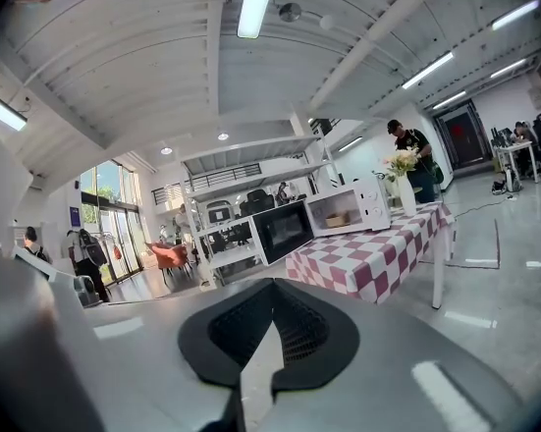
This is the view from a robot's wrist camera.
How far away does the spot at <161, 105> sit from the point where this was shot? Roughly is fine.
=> Roughly 152 centimeters from the viewpoint.
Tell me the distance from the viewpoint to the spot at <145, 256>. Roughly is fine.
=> It's roughly 459 centimeters from the lens.
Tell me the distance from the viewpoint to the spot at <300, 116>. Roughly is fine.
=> Around 241 centimeters.
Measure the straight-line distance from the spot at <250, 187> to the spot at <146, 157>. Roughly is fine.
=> Looks like 597 centimeters.
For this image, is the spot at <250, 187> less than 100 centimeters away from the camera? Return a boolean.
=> False
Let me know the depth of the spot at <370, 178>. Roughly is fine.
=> 55 centimeters, roughly.
